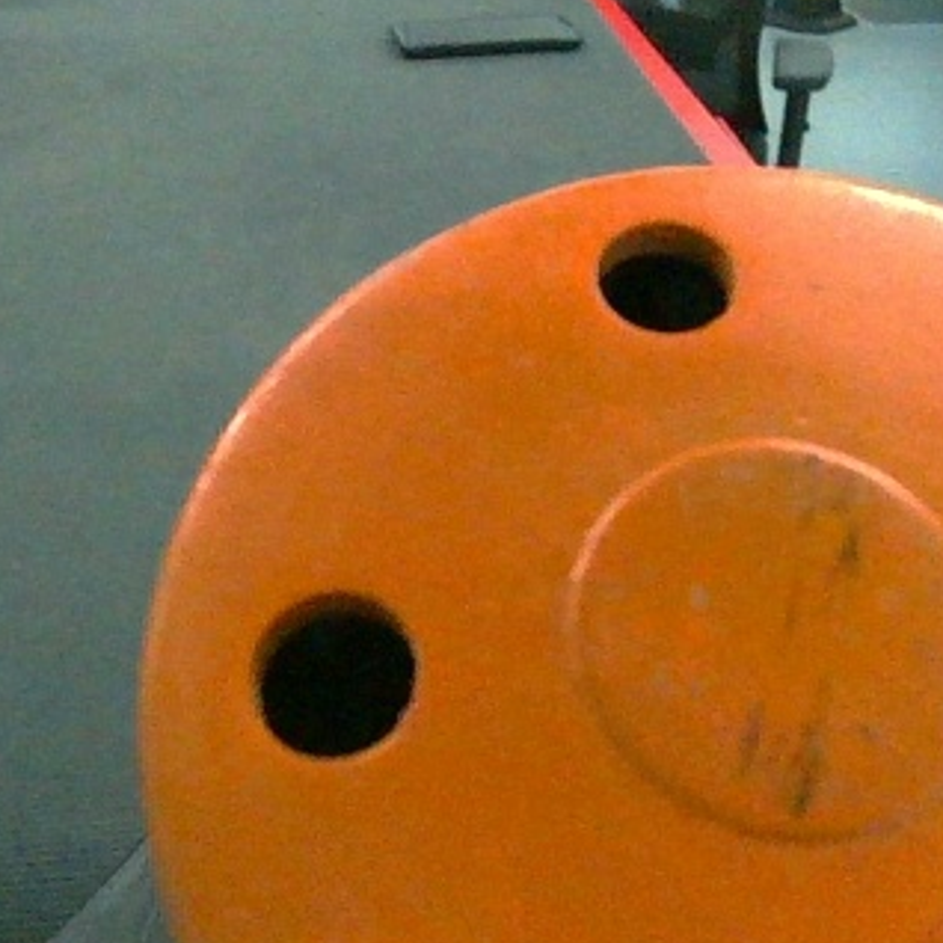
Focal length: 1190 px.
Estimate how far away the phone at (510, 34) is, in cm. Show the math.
Physical span ≈ 17.0 cm
Edges: (396, 40), (576, 31)
Span in the image = √((576 − 396)² + (40 − 31)²) = 180 px
Distance = focal length × physical span ÷ span in the image = 1190 × 17.0 ÷ 180 = 112.4 cm
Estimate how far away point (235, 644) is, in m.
0.073
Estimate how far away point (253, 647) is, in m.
0.072
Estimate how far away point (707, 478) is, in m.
0.072
